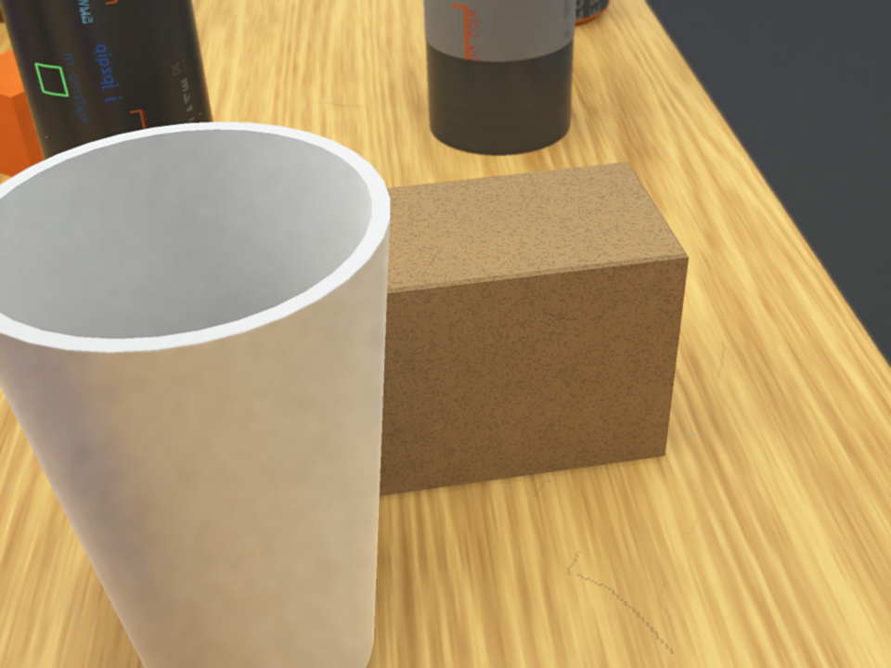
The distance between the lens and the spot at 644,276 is 257 mm.
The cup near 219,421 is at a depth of 166 mm.
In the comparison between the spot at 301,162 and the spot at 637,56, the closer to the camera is the spot at 301,162.
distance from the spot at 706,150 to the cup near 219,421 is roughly 315 mm
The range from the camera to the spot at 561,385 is 273 mm.
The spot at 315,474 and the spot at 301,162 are 61 mm apart.
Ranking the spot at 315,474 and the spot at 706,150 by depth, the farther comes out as the spot at 706,150.
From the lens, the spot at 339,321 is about 170 mm away.
